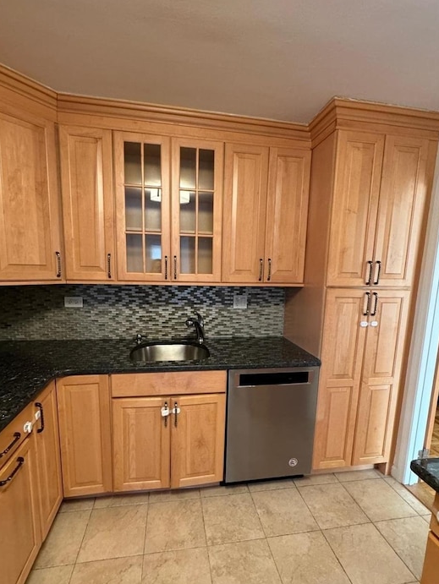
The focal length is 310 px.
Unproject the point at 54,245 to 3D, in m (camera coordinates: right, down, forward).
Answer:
(-0.98, -0.27, 1.85)

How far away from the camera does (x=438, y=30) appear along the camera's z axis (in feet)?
4.20

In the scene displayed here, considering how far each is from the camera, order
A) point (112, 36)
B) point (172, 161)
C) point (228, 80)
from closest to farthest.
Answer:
1. point (112, 36)
2. point (228, 80)
3. point (172, 161)

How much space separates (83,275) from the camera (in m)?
1.93

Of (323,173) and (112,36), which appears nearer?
(112,36)

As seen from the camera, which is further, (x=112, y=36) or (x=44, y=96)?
(x=44, y=96)

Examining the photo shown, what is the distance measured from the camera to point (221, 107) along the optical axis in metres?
1.93

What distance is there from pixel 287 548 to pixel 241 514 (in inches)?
12.5

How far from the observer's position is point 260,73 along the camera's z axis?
1.59 meters

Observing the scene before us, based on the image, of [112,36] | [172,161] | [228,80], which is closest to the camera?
[112,36]

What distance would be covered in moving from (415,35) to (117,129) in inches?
60.2

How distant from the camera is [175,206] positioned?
2024 mm

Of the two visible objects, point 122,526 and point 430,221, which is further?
point 430,221

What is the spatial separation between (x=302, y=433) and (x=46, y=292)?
2009 mm

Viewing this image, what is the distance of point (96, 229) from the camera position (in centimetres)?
193

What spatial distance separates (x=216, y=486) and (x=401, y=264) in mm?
1924

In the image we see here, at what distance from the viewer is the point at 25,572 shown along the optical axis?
4.20 feet

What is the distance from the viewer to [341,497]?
6.41ft

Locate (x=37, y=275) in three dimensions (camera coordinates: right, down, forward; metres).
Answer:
(-1.05, -0.09, 1.78)

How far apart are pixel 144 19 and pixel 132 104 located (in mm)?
646

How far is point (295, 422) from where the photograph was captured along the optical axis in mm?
1985

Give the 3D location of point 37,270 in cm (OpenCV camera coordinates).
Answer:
(-105, -12, 178)

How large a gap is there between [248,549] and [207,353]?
1.11 meters
